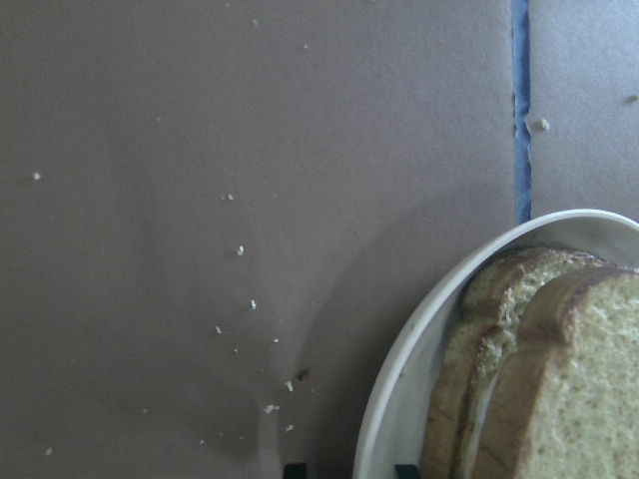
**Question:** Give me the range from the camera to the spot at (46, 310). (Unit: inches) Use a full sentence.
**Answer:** The depth of the spot at (46, 310) is 5.4 inches.

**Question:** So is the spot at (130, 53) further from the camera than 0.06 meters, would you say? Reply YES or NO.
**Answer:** YES

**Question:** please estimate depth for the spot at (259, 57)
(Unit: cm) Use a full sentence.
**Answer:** The camera sees the spot at (259, 57) at a depth of 15.7 centimeters.

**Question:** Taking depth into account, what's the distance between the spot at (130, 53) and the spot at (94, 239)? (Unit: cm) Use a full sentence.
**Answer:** The estimated distance from the spot at (94, 239) to the spot at (130, 53) is 5.8 centimeters.

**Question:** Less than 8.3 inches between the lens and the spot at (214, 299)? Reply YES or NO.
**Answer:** YES

